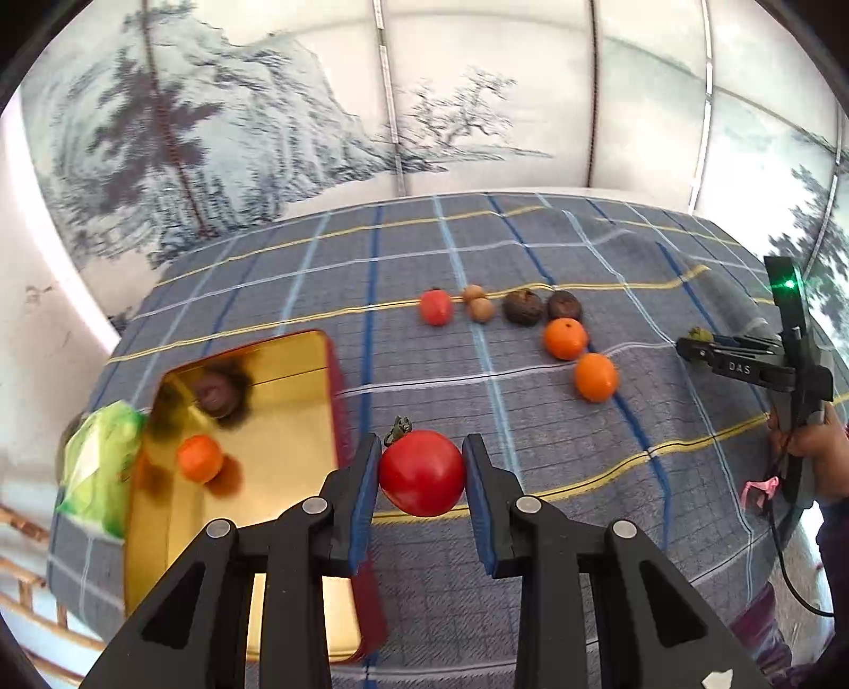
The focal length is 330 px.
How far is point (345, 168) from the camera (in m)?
0.624
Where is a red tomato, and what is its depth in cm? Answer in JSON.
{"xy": [423, 469], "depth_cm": 9.7}
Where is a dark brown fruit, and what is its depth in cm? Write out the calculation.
Location: (523, 307)
Edges: (503, 300), (542, 313)
Apparent span = sqrt((542 - 503)^2 + (313 - 300)^2) = 41 px
Real span: about 3.9 cm
Depth = focal length * real span / apparent span = 330 * 3.9 / 41 = 31.4 cm
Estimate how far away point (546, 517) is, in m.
0.068
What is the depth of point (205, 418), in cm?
25.7
